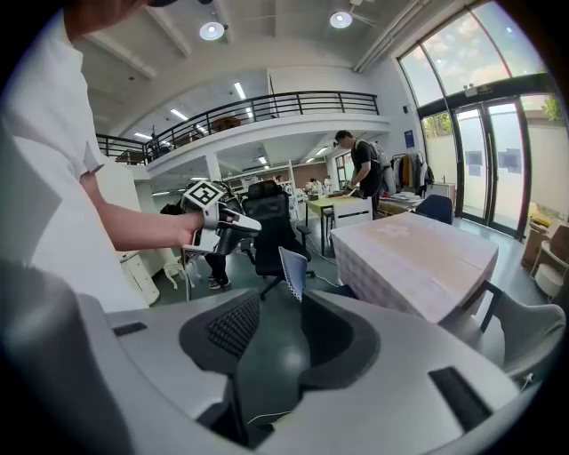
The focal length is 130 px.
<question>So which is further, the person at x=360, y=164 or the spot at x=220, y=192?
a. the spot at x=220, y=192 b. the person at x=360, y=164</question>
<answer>b</answer>
